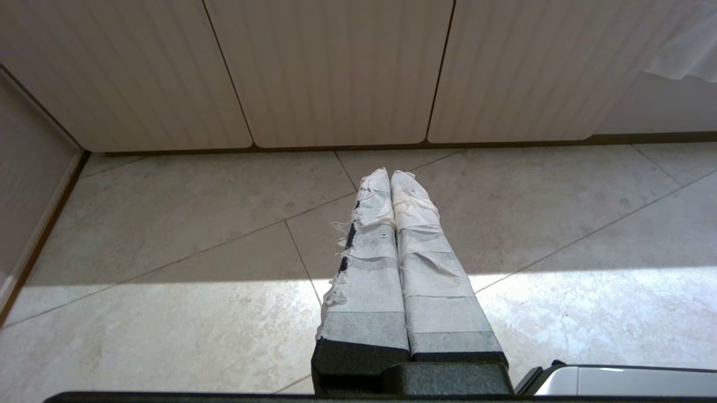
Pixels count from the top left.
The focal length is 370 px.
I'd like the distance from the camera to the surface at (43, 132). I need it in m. 0.857
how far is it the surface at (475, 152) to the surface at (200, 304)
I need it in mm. 774
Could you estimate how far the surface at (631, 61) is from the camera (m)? 0.737
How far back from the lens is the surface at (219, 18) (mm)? 633
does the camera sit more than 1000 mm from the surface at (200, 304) no
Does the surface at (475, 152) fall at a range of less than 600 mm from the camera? no
